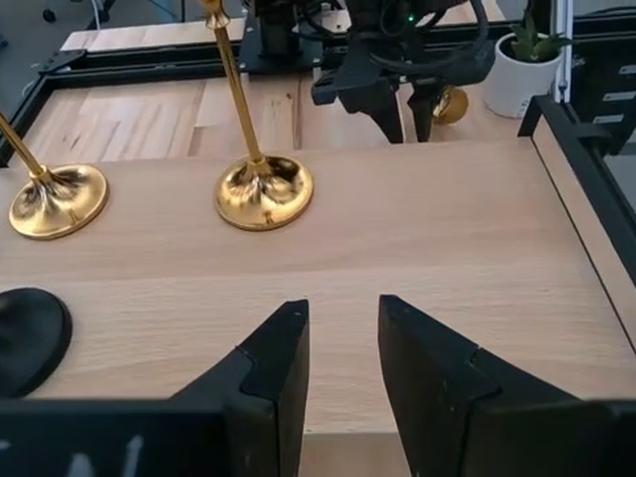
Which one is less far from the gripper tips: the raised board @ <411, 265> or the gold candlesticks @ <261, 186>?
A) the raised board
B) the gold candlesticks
A) the raised board
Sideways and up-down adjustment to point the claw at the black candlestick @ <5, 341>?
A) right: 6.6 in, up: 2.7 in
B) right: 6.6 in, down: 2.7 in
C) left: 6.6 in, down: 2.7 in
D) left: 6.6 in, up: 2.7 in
C) left: 6.6 in, down: 2.7 in
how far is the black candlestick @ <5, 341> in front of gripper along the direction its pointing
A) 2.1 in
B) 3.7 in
B) 3.7 in
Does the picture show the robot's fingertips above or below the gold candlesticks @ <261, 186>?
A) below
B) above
A) below
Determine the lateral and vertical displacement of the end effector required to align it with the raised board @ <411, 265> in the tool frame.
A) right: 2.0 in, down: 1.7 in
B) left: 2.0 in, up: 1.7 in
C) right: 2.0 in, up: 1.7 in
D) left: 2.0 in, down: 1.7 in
A) right: 2.0 in, down: 1.7 in
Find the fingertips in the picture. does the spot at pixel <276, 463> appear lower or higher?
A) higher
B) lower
B) lower
